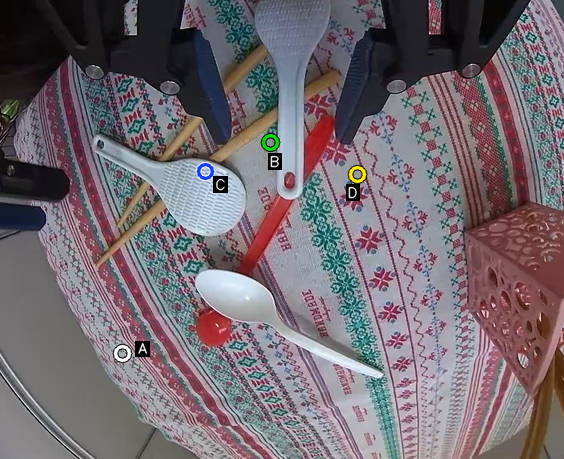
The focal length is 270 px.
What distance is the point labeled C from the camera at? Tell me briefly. It's roughly 14.9 cm from the lens.
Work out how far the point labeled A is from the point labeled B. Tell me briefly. 26.1 cm or so.
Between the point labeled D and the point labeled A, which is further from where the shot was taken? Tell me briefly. It's the point labeled A.
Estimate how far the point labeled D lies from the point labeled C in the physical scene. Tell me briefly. The distance is about 8.9 cm.
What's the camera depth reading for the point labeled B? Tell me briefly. The point labeled B sits about 14.9 cm away.
